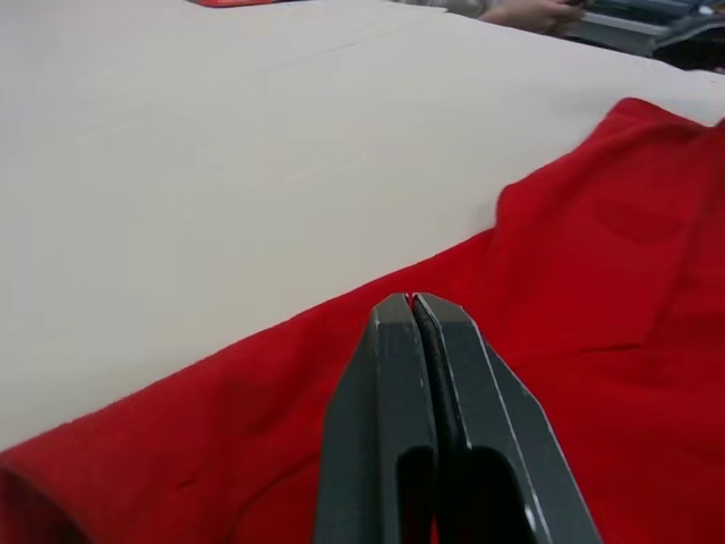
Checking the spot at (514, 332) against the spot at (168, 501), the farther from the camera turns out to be the spot at (514, 332).
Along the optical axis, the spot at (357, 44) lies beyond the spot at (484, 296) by 31 cm.
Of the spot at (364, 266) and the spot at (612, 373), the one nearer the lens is the spot at (612, 373).
